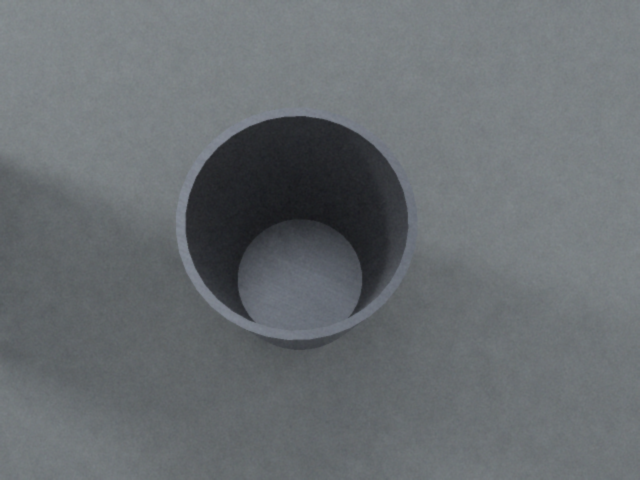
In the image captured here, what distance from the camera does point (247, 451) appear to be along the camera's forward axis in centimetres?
43.9

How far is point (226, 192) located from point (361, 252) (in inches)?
2.61

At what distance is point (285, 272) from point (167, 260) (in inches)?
1.85

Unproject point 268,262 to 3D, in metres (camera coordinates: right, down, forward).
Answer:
(-0.020, 0.009, 0.454)

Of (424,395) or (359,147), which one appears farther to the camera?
(424,395)

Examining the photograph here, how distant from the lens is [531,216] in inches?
18.25

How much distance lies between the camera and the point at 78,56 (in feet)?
1.58

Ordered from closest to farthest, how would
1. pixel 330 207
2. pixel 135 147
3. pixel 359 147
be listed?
pixel 359 147 < pixel 330 207 < pixel 135 147

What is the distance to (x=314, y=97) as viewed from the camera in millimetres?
476

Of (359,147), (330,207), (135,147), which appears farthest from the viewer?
(135,147)

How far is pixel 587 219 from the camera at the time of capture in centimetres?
46.3

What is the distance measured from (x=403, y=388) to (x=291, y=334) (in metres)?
0.10

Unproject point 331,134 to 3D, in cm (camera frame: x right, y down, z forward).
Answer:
(0.4, -3.5, 39.1)

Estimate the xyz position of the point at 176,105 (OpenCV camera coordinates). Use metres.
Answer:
(-0.058, -0.055, 0.475)

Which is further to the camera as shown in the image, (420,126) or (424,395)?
(420,126)

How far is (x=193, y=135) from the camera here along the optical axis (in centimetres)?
47.2

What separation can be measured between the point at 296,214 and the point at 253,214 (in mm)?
22

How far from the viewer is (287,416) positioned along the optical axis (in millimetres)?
442

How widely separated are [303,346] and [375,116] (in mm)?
109

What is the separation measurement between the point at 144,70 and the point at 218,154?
0.11 meters

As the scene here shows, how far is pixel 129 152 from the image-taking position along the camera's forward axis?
0.47m

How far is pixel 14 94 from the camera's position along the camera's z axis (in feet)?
1.56
